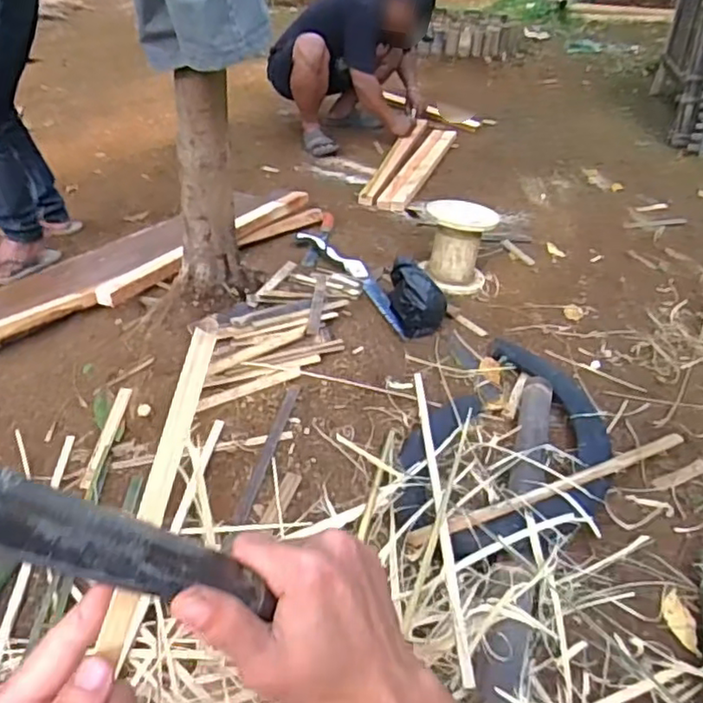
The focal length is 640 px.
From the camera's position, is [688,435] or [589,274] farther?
[589,274]

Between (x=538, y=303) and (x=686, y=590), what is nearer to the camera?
(x=686, y=590)

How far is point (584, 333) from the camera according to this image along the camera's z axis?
5.485ft

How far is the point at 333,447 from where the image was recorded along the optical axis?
118.9 centimetres

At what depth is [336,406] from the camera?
1256 millimetres

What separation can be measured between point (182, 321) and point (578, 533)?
89.8 centimetres

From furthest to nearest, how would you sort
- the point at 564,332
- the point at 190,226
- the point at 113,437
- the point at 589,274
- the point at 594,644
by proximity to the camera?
1. the point at 589,274
2. the point at 564,332
3. the point at 190,226
4. the point at 113,437
5. the point at 594,644

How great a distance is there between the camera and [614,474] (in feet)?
3.883

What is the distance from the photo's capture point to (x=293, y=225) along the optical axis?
196.5cm

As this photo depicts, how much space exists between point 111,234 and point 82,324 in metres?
0.638

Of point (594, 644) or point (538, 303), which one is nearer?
point (594, 644)

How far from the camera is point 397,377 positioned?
1379 millimetres

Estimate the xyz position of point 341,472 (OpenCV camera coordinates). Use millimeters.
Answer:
(-18, 219, 1154)

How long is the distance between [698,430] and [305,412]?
0.827 m

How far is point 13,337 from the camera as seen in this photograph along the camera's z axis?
146.5 cm

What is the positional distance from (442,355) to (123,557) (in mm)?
1262

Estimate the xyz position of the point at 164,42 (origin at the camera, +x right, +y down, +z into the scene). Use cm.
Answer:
(-32.1, -53.1, 109.3)

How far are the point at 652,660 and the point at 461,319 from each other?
92.6 centimetres

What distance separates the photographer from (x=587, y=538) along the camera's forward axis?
1.059 metres

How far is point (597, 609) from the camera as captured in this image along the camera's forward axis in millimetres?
979

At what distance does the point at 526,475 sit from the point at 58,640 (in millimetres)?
990

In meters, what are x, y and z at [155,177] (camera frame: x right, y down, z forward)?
(-0.792, -0.701, 2.568)

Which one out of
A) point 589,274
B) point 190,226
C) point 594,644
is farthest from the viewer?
point 589,274
